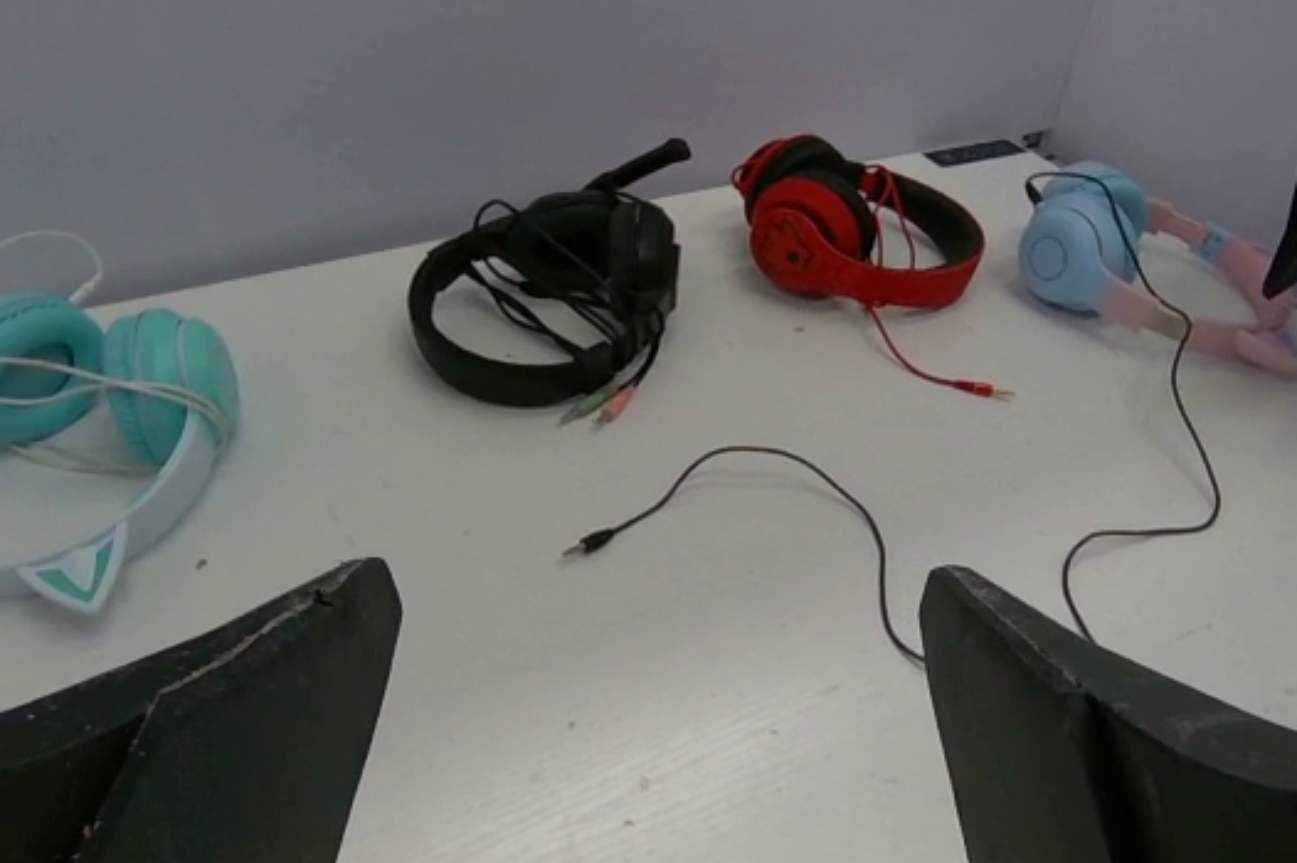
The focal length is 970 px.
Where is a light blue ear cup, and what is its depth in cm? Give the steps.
Position in the image: (1071, 247)
Edge pixels: (1047, 199), (1095, 307)
Apparent span = √((1095 - 1047)² + (307 - 199)²) = 118 px
Actual span ≈ 8.7 cm
Depth = focal length · actual span / apparent span = 970 · 8.7 / 118 = 71.5 cm
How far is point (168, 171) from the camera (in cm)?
64.4
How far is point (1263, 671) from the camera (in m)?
0.493
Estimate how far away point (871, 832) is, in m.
0.419
